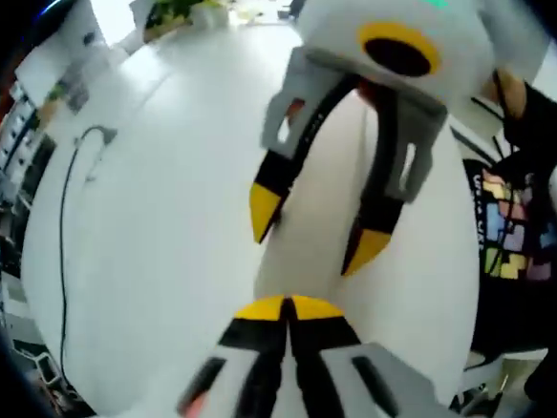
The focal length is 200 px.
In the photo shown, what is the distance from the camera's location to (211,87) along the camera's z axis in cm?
27.8

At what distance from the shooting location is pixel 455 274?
5.31 inches

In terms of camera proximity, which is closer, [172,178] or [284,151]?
[284,151]

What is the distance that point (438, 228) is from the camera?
156 mm

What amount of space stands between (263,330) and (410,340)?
150 millimetres

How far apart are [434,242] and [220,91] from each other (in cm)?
35.2

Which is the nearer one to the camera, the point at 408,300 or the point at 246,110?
the point at 408,300

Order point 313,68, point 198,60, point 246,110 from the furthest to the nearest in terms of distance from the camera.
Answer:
point 198,60
point 246,110
point 313,68

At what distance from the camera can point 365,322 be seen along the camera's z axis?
0.14 meters

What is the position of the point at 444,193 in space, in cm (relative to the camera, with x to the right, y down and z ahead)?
(18.9, -1.8, 16.9)

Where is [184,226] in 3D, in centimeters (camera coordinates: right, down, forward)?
(-9.4, 1.8, 18.5)

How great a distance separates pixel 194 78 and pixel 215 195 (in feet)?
0.92

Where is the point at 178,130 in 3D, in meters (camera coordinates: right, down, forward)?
(-0.144, -0.111, 0.243)

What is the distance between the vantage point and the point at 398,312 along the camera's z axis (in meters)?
0.13

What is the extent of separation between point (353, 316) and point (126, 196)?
29.4 centimetres

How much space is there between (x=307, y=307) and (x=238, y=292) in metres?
0.09

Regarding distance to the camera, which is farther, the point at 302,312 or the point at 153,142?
the point at 153,142

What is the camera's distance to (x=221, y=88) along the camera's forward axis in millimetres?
272

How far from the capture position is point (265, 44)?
0.34 meters

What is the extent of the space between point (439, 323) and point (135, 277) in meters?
0.32

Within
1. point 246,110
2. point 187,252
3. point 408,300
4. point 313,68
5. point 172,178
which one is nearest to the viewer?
point 313,68

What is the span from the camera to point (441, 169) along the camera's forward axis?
0.18 m

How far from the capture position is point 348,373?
43 millimetres
